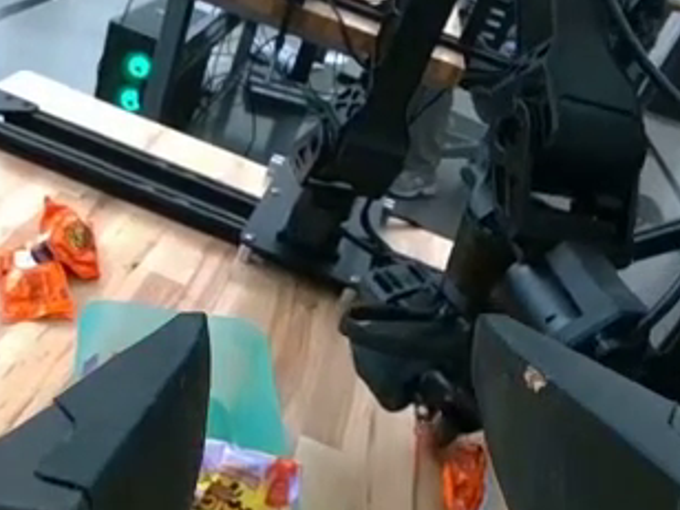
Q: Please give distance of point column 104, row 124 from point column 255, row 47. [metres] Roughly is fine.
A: 2.26 m.
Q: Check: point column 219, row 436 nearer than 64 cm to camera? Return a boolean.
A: True
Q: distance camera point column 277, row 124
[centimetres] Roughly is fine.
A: 273 cm.
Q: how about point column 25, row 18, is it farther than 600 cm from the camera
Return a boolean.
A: False
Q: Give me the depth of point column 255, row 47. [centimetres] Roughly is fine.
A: 293 cm.
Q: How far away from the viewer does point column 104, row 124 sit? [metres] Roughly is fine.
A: 0.78 m.
